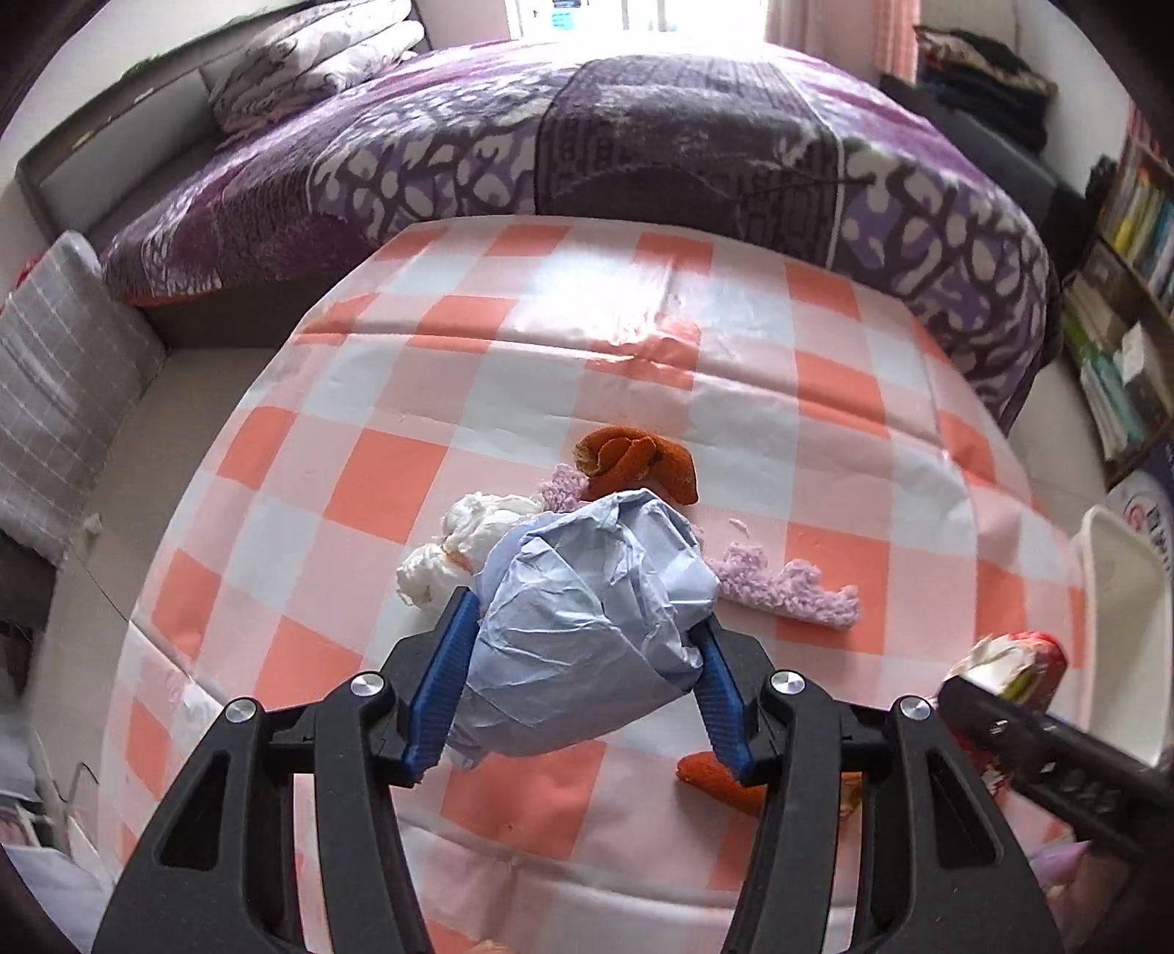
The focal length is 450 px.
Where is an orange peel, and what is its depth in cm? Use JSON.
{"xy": [634, 461], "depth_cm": 19.2}
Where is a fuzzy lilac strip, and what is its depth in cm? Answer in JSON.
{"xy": [785, 587], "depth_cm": 17.2}
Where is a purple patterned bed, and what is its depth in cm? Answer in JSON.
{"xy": [624, 147], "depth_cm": 29.7}
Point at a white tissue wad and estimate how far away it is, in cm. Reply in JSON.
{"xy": [469, 535], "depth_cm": 16.5}
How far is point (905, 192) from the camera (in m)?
0.246
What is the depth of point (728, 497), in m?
0.201
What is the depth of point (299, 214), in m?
0.398
